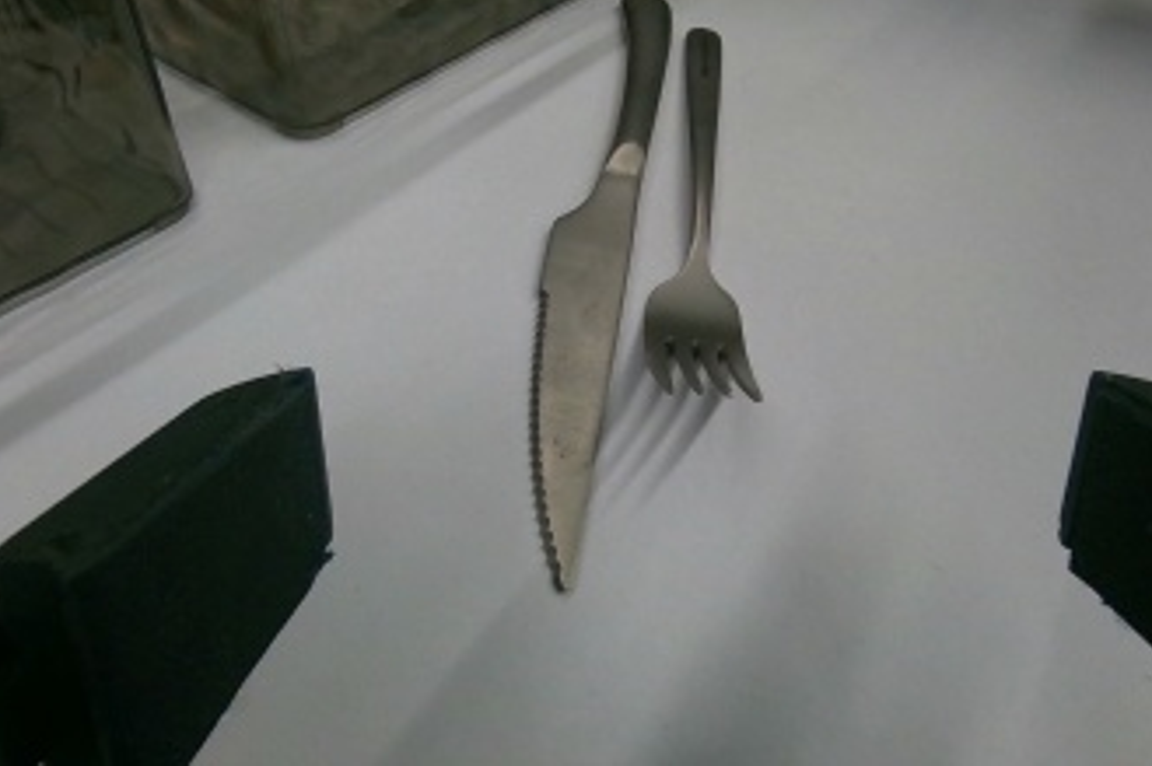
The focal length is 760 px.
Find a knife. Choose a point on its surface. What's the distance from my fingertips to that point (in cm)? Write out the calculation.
Where the fingertips would meet: at (691, 396), depth ≈ 11.4 cm
Knife: at (586, 253), depth ≈ 18.9 cm
Ahead = object depth - fingertip depth = 18.9 - 11.4 = 7.5 cm
Right of the fingertips ≈ -2.0 cm
Down from the fingertips ≈ -3.1 cm
Straight-line distance = √(ahead² + right² + down²) = √(7.5² + (-2.0)² + (-3.1)²) = 8.4 cm
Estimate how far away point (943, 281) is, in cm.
20.7
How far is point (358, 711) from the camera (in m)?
0.118
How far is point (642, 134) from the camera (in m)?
0.226
